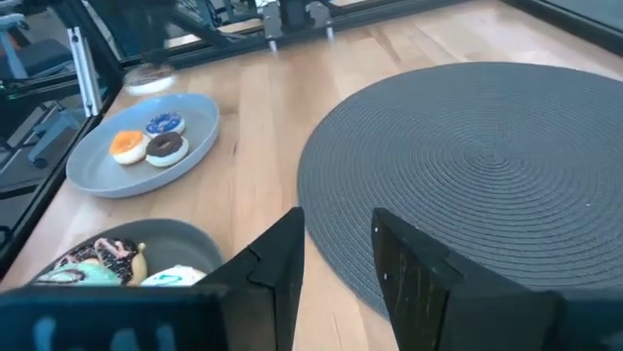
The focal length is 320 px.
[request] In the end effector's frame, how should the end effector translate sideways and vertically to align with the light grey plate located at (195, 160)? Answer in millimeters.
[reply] 142 millimeters left, 55 millimeters down
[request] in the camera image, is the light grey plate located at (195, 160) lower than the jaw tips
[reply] no
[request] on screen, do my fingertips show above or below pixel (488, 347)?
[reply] above
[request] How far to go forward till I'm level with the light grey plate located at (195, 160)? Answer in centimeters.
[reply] about 24.8 centimeters
